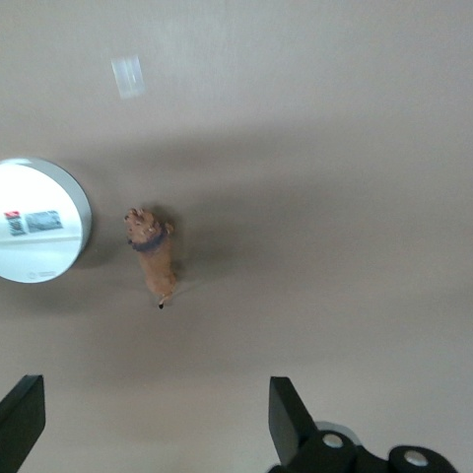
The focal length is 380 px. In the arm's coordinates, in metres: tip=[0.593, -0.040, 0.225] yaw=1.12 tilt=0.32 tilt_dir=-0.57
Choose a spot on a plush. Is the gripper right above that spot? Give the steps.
Plush: at (147, 234)
Where the gripper would land: (180, 211)
Offset right in the image ≈ -0.024 m
Offset up in the image ≈ 0.005 m (measured in the arm's xy plane; from this camera angle, the point appears below the landing spot)
Image right, in the arm's axes = (cos(yaw), sin(yaw)) = (cos(1.12), sin(1.12)) = (0.436, 0.900)
Image up, in the arm's axes = (-sin(yaw), cos(yaw)) = (-0.900, 0.436)
Move = offset right × image right + offset up × image up = -0.024 × (0.436, 0.900) + 0.005 × (-0.900, 0.436) = (-0.015, -0.019) m
Goal = tip + move = (0.593, -0.040) + (-0.015, -0.019) = (0.578, -0.059) m
Length of the move = √((-0.015)² + (-0.019)²) = 0.024 m
Lined up (within 0.02 m)? 0.024 ≥ 0.02, so no
